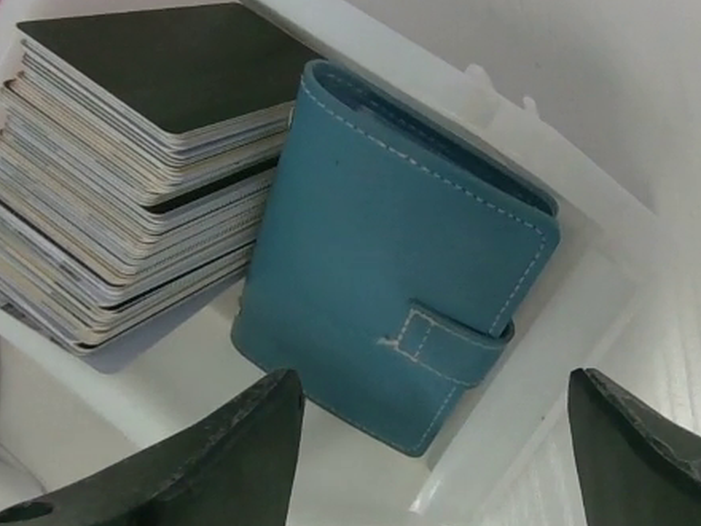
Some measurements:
From the viewpoint of this shot, is the surface at [314, 467] under 100 millimetres away?

No

What is the depth value of the surface at [15, 341]?

The camera is 195 millimetres from the surface at [15, 341].

please estimate depth for the surface at [681, 463]

Roughly 85 millimetres.

Give the depth of the surface at [660, 423] relative to the camera.

Somewhere near 103 millimetres.

How far into the scene is the surface at [78, 222], counting from the camera?

Roughly 186 millimetres from the viewpoint.

Estimate the camera's range to the surface at [78, 281].

Estimated at 186 millimetres.

